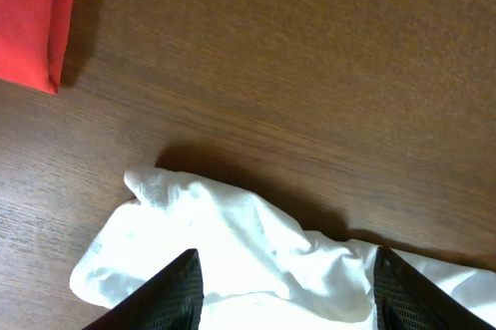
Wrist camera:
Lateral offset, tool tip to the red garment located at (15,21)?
0.170 m to the left
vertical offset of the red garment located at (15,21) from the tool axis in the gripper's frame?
0.057 m up
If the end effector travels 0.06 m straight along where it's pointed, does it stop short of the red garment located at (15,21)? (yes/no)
yes
